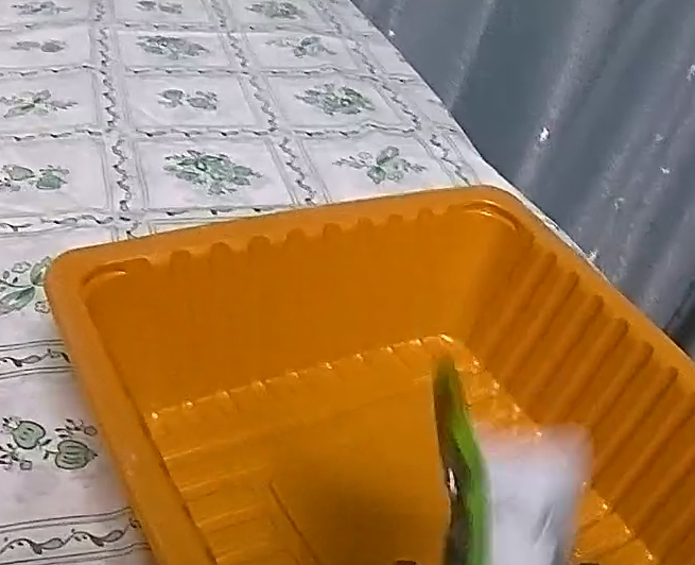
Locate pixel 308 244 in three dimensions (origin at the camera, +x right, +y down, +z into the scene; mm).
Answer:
(-16, -15, 316)

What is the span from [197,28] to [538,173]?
56.1 cm

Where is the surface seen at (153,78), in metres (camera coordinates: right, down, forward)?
(-0.136, -0.140, 0.522)

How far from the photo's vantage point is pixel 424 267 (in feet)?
1.17

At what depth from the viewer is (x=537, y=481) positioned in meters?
0.14

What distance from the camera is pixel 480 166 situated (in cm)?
50.5

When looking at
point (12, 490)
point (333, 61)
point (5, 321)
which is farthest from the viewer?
point (333, 61)

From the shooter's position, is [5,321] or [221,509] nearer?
[221,509]

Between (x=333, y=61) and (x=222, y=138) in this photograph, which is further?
(x=333, y=61)

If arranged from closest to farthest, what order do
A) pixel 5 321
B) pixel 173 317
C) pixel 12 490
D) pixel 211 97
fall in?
pixel 12 490
pixel 173 317
pixel 5 321
pixel 211 97

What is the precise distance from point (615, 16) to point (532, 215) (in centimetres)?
67.6

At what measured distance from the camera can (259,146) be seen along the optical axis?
1.561ft

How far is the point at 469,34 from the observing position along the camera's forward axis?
3.136 ft

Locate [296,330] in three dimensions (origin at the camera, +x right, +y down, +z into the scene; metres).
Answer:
(-0.021, 0.019, 0.328)

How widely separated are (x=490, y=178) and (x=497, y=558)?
38.4 cm

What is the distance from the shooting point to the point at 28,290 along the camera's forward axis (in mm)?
341

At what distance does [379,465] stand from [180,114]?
280mm

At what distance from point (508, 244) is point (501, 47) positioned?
67.2cm

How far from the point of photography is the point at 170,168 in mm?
435

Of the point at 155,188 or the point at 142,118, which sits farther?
the point at 142,118

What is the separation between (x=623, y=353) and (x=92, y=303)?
206 millimetres

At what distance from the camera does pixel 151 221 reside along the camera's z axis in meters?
0.39

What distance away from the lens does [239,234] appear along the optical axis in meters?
0.30
